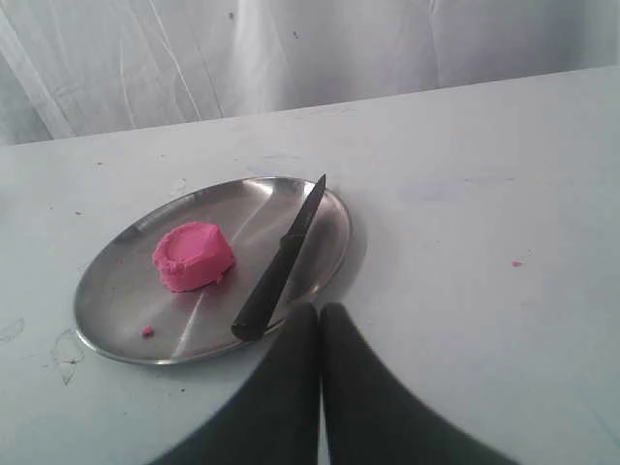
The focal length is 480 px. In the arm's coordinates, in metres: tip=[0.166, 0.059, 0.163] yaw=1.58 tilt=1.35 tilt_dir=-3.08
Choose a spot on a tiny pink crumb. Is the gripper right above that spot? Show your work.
Tiny pink crumb: pixel (145, 331)
Where the gripper would land: below the image
Offset right in the image ≈ -0.175 m
Offset up in the image ≈ 0.196 m
Image right, in the arm's axes = (cos(yaw), sin(yaw)) = (cos(1.58), sin(1.58)) = (-0.009, 1.000)
Image up, in the arm's axes = (-sin(yaw), cos(yaw)) = (-1.000, -0.009)
Move = offset right · image right + offset up · image up = -0.175 · (-0.009, 1.000) + 0.196 · (-1.000, -0.009) = (-0.194, -0.177) m
Goal = tip + move = (0.166, 0.059) + (-0.194, -0.177) = (-0.028, -0.118) m
Length of the move = √((-0.194)² + (-0.177)²) = 0.263 m
Lined up (within 0.02 m)? 0.263 ≥ 0.02, so no
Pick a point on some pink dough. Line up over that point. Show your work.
Pink dough: pixel (194, 256)
Where the gripper would land: below the image
Offset right in the image ≈ -0.136 m
Offset up in the image ≈ 0.252 m
Image right, in the arm's axes = (cos(yaw), sin(yaw)) = (cos(1.58), sin(1.58)) = (-0.009, 1.000)
Image up, in the arm's axes = (-sin(yaw), cos(yaw)) = (-1.000, -0.009)
Move = offset right · image right + offset up · image up = -0.136 · (-0.009, 1.000) + 0.252 · (-1.000, -0.009) = (-0.251, -0.138) m
Goal = tip + move = (0.166, 0.059) + (-0.251, -0.138) = (-0.085, -0.079) m
Length of the move = √((-0.251)² + (-0.138)²) = 0.286 m
Lined up already (within 0.02 m)? 0.286 ≥ 0.02, so no
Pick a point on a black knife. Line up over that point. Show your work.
Black knife: pixel (280, 261)
Where the gripper would land: below the image
Offset right in the image ≈ -0.056 m
Offset up in the image ≈ 0.224 m
Image right, in the arm's axes = (cos(yaw), sin(yaw)) = (cos(1.58), sin(1.58)) = (-0.009, 1.000)
Image up, in the arm's axes = (-sin(yaw), cos(yaw)) = (-1.000, -0.009)
Move = offset right · image right + offset up · image up = -0.056 · (-0.009, 1.000) + 0.224 · (-1.000, -0.009) = (-0.223, -0.058) m
Goal = tip + move = (0.166, 0.059) + (-0.223, -0.058) = (-0.057, 0.001) m
Length of the move = √((-0.223)² + (-0.058)²) = 0.230 m
Lined up already (within 0.02 m)? 0.230 ≥ 0.02, so no
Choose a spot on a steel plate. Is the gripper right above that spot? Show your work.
Steel plate: pixel (116, 291)
Where the gripper would land: below the image
Offset right in the image ≈ -0.227 m
Offset up in the image ≈ 0.262 m
Image right, in the arm's axes = (cos(yaw), sin(yaw)) = (cos(1.58), sin(1.58)) = (-0.009, 1.000)
Image up, in the arm's axes = (-sin(yaw), cos(yaw)) = (-1.000, -0.009)
Move = offset right · image right + offset up · image up = -0.227 · (-0.009, 1.000) + 0.262 · (-1.000, -0.009) = (-0.260, -0.229) m
Goal = tip + move = (0.166, 0.059) + (-0.260, -0.229) = (-0.094, -0.170) m
Length of the move = √((-0.260)² + (-0.229)²) = 0.346 m
Lined up (within 0.02 m)? 0.346 ≥ 0.02, so no
